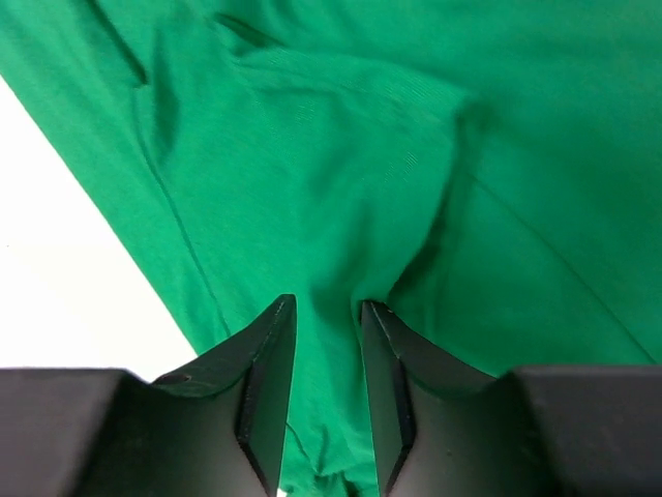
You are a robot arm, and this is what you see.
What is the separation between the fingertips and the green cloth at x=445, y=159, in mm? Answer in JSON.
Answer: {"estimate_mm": 66}
